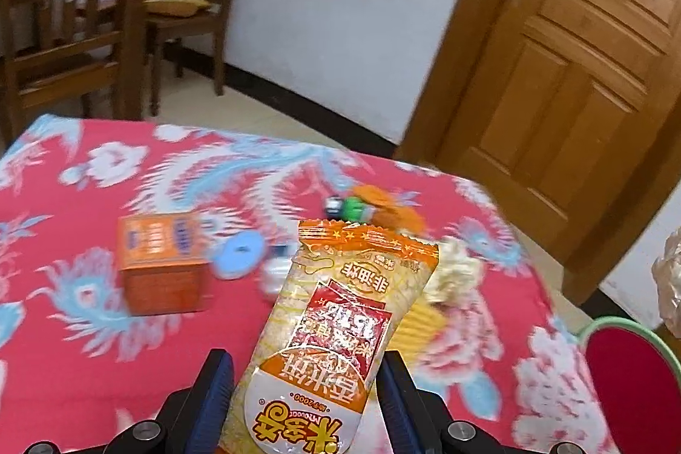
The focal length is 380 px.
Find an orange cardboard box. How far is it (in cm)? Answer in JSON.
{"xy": [163, 264], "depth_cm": 19.0}
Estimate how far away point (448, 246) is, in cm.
27.4
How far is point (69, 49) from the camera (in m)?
0.692
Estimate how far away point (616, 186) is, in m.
1.100
